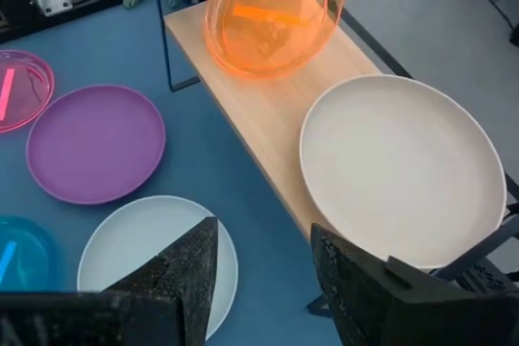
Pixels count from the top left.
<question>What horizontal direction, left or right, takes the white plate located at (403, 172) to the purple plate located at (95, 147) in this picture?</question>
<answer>Left.</answer>
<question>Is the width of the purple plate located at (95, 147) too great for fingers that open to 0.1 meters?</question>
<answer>Yes.</answer>
